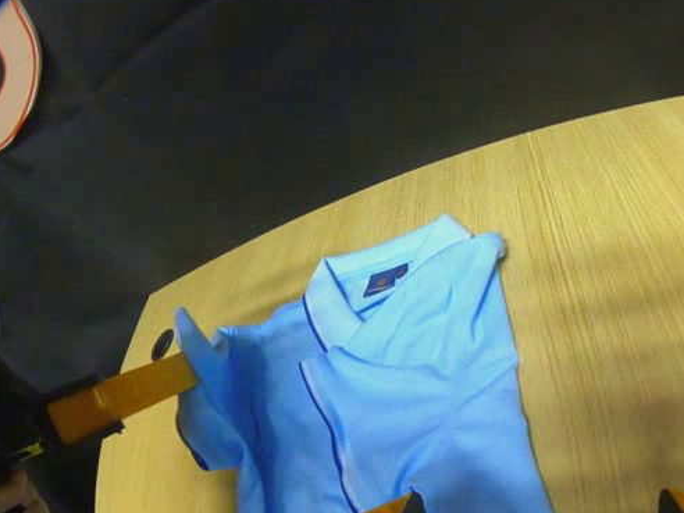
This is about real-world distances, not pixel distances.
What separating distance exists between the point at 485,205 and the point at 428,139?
0.123 m

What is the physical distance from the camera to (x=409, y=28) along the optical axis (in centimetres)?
34.1

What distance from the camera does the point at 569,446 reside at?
0.194 m

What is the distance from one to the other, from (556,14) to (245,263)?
47.8cm

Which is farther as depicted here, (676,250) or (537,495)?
(676,250)

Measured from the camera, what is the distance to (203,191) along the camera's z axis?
21.09 inches

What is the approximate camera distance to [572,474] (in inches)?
7.15

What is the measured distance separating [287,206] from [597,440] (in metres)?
0.468

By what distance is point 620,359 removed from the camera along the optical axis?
209 mm

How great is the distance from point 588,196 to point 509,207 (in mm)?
71

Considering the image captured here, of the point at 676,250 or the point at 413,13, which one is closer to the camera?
the point at 676,250

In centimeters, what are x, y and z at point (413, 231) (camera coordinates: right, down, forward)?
(6.5, -2.6, 40.3)

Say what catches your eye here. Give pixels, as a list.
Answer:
- raised sleeve (212,408)

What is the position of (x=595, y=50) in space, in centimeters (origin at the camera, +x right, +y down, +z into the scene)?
(20.6, -23.0, 32.8)

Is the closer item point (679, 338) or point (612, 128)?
point (679, 338)

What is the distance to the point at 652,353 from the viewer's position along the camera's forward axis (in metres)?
0.198

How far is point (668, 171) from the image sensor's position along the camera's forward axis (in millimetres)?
288

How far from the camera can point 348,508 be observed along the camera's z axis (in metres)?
0.249
